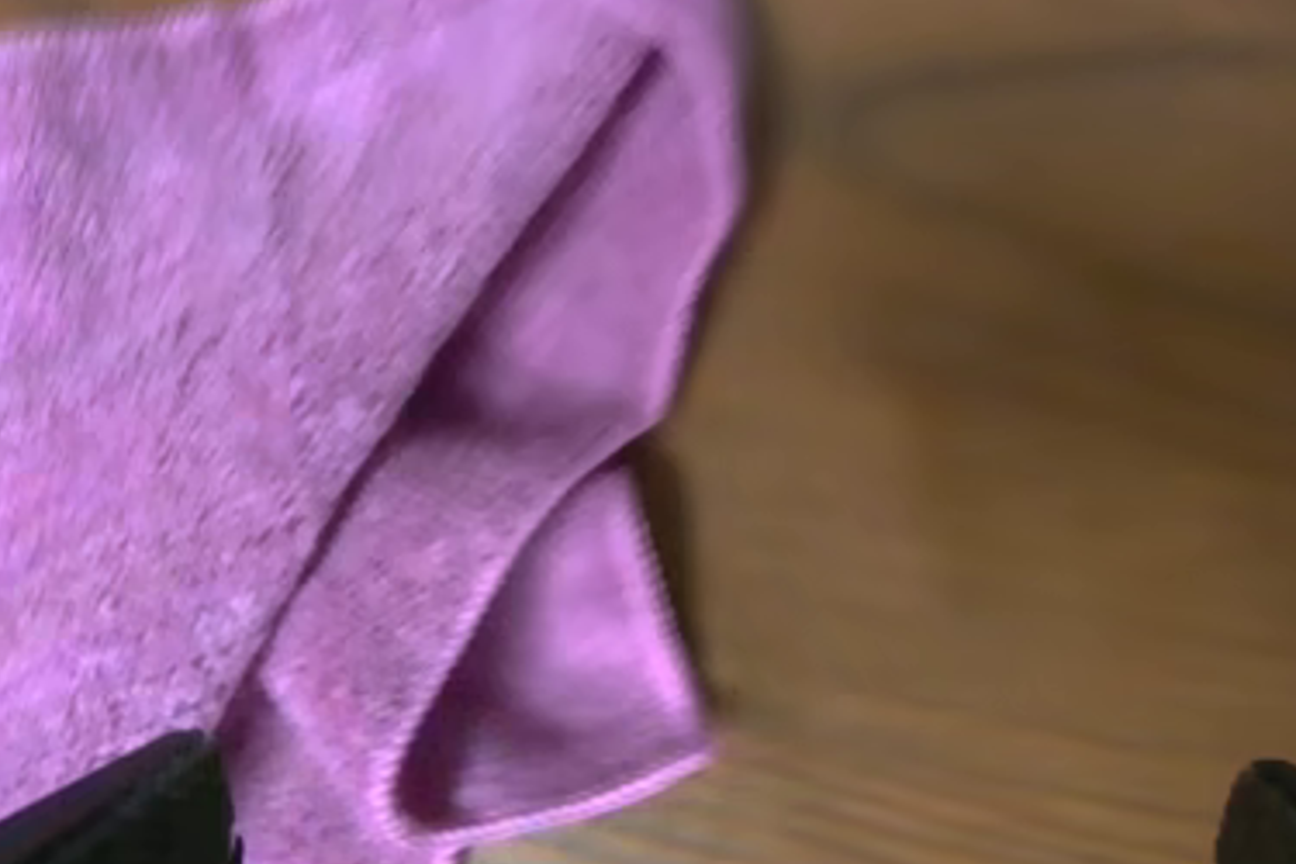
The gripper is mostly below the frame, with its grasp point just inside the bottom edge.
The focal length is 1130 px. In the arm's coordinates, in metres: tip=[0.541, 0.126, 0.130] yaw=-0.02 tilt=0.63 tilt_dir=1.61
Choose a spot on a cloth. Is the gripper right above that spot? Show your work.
Cloth: at (305, 226)
Where the gripper would land: (751, 733)
Error right in the picture ≈ -0.091 m
Error up in the picture ≈ 0.101 m
Picture right, in the arm's axes = (cos(yaw), sin(yaw)) = (cos(-0.02), sin(-0.02)) = (1.000, -0.020)
Picture up, in the arm's axes = (-sin(yaw), cos(yaw)) = (0.020, 1.000)
Move = error right * picture right + error up * picture up = -0.091 * (1.000, -0.020) + 0.101 * (0.020, 1.000) = (-0.089, 0.103) m
New position = tip + move = (0.541, 0.126) + (-0.089, 0.103) = (0.452, 0.229) m
Distance to move = sqrt((-0.089)^2 + 0.103^2) = 0.136 m
Lined up (within 0.02 m)? 0.136 >= 0.02, so no
